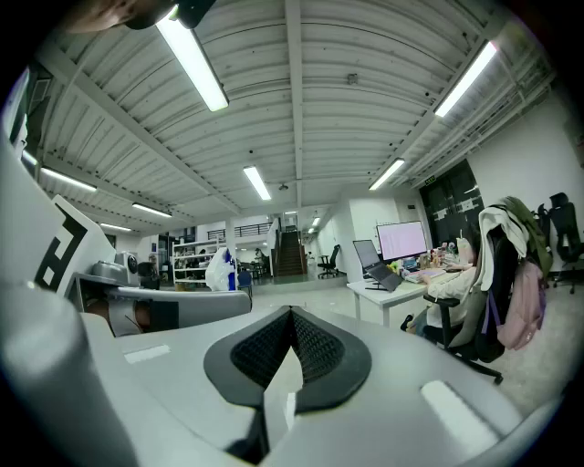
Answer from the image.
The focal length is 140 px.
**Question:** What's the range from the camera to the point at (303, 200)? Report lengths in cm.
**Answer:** 364.5 cm.

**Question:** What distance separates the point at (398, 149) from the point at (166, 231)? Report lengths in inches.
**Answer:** 249.0 in.

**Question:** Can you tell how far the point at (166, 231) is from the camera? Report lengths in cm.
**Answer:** 356.1 cm.

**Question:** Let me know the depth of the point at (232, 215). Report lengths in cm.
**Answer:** 363.2 cm.

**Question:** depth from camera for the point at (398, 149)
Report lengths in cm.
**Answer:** 186.9 cm.

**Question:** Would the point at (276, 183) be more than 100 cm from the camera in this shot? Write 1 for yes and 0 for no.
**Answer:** 1

